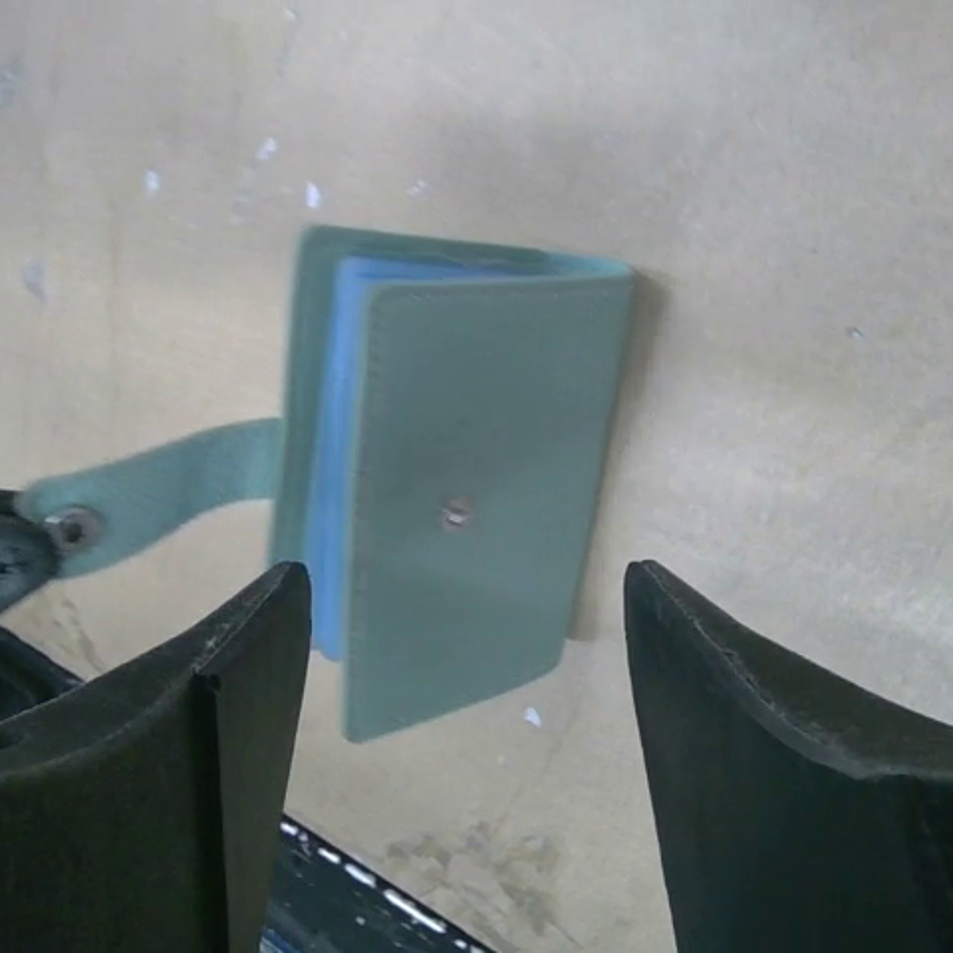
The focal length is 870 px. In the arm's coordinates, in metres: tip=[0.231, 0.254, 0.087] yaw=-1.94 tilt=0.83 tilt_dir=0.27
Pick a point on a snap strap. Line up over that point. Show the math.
Snap strap: pixel (173, 487)
Going straight down, the gripper lands at: (646, 481)
Gap right in the image ~ -0.061 m
Gap up in the image ~ 0.010 m
Image right, in the arm's axes = (cos(yaw), sin(yaw)) = (cos(-1.94), sin(-1.94)) = (-0.361, -0.933)
Image up, in the arm's axes = (-sin(yaw), cos(yaw)) = (0.933, -0.361)
Move = gap right * image right + gap up * image up = -0.061 * (-0.361, -0.933) + 0.010 * (0.933, -0.361) = (0.031, 0.053) m
Target = tip + move = (0.231, 0.254) + (0.031, 0.053) = (0.262, 0.307) m
Distance to move = sqrt(0.031**2 + 0.053**2) = 0.061 m
Lined up before moving (within 0.02 m)? 0.061 >= 0.02, so no
